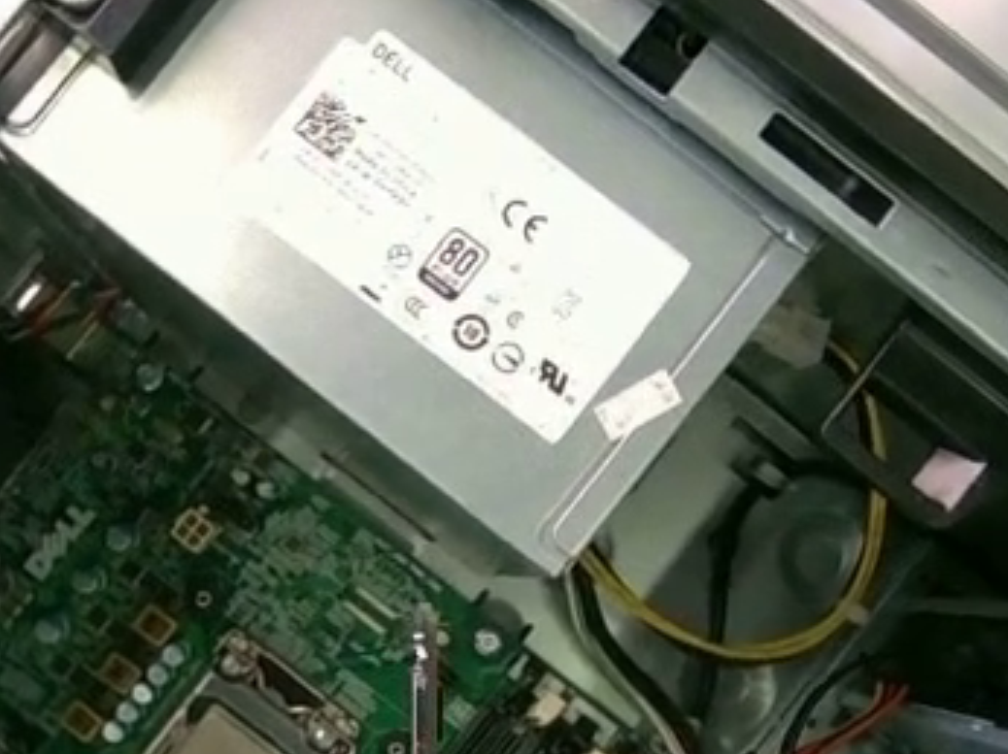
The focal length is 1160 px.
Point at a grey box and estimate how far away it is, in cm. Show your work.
Position in the image: (150, 161)
Edge pixels: (181, 50), (678, 426)
Apparent size = √((678 - 181)² + (426 - 50)²) = 623 px
Physical size ≈ 11.6 cm
Distance from the camera = focal length · physical size / apparent size = 1160 · 11.6 / 623 = 21.6 cm
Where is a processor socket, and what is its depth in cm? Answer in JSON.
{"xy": [254, 746], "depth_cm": 34.8}
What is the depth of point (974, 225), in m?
0.201
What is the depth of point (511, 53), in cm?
21.4
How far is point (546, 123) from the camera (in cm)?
21.4
